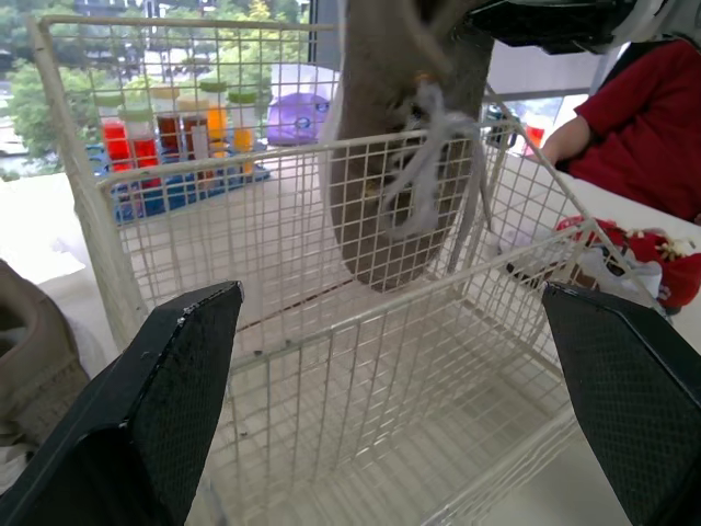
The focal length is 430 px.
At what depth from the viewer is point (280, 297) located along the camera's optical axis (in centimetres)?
36.3

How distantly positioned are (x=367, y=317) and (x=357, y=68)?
12.4 centimetres

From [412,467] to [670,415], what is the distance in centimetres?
23.0

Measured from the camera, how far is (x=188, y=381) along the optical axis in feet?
0.230

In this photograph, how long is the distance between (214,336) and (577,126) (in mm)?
1165

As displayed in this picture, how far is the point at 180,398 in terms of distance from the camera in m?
0.067

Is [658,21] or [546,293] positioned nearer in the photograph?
[546,293]

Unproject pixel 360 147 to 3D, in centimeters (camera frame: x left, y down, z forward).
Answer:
(-0.3, -6.6, 24.5)

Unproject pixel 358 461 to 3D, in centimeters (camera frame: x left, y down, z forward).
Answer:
(-0.2, 12.1, 26.4)

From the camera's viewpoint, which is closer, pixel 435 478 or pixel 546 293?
pixel 546 293

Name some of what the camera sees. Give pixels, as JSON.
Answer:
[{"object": "red sleeve", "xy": [620, 106]}]

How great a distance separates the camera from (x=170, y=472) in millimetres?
64

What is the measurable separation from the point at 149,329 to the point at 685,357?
83 millimetres

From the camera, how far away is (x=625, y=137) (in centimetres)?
99.8

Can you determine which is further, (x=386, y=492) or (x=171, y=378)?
(x=386, y=492)

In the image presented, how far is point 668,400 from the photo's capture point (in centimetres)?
6.1

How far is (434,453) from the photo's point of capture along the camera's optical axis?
0.276 metres

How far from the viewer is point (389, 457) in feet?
0.881
